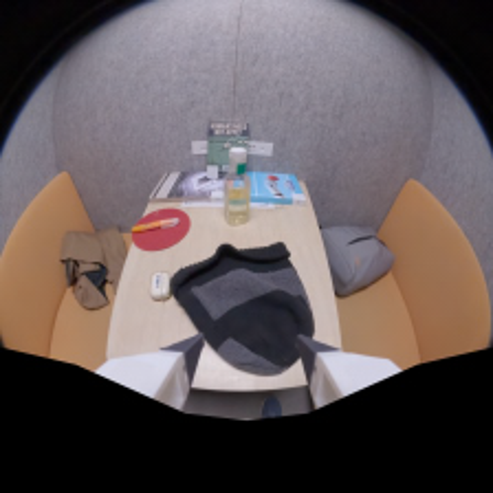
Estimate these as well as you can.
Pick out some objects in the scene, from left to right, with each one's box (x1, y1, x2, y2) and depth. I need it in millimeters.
brown bag: [62, 227, 125, 310], 616 mm
red round mat: [132, 209, 191, 251], 464 mm
gray magazine: [150, 172, 224, 202], 620 mm
white earbud case: [150, 273, 172, 302], 341 mm
black and gray beanie: [172, 242, 315, 374], 327 mm
green book: [207, 121, 249, 178], 568 mm
clear plastic bottle: [224, 147, 251, 227], 430 mm
blue booklet: [246, 172, 306, 205], 630 mm
gray cushion: [321, 227, 394, 297], 631 mm

